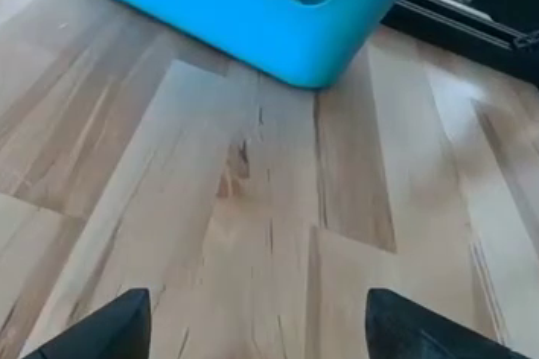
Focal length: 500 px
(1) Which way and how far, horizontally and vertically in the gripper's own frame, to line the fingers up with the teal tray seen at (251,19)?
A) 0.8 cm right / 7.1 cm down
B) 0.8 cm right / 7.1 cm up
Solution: B)
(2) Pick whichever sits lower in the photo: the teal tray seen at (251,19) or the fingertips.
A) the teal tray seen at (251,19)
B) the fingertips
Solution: B)
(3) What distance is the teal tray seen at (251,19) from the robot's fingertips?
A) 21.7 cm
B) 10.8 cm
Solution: A)
